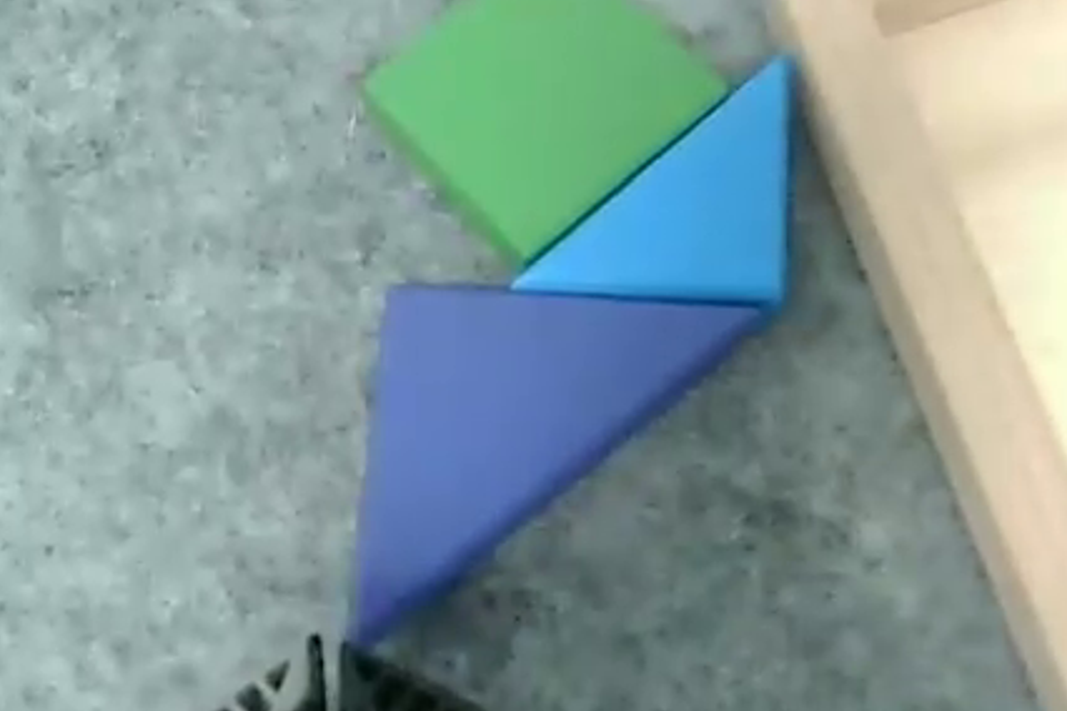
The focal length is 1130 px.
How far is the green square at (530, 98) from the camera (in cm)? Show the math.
True size ≈ 3.6 cm
Endpoints: (434, 180), (641, 6)
Apparent size = √((641 - 434)² + (180 - 6)²) = 270 px
Distance from the camera = focal length × true size / apparent size = 1130 × 3.6 / 270 = 15.1 cm
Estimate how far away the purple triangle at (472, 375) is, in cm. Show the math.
True size ≈ 3.3 cm
Endpoints: (402, 289), (566, 488)
Apparent size = √((566 - 402)² + (488 - 289)²) = 258 px
Distance from the camera = focal length × true size / apparent size = 1130 × 3.3 / 258 = 14.5 cm
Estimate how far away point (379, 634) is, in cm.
13.7
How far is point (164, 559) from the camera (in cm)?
15.1
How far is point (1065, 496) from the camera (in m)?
0.129
